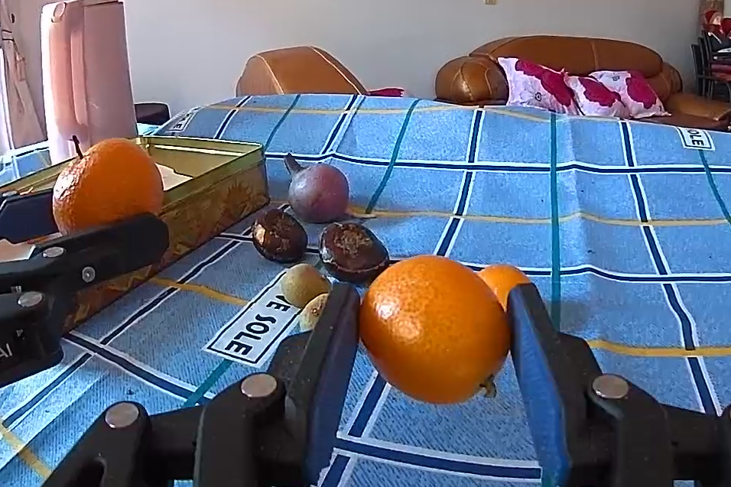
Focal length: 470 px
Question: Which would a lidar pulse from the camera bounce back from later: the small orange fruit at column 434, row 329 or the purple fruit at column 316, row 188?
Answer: The purple fruit.

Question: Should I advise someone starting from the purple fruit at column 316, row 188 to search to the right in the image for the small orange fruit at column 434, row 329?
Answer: Yes.

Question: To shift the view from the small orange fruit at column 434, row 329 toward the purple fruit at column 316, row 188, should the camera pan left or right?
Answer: Left.

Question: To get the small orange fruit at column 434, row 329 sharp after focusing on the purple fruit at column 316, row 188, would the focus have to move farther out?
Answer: No.

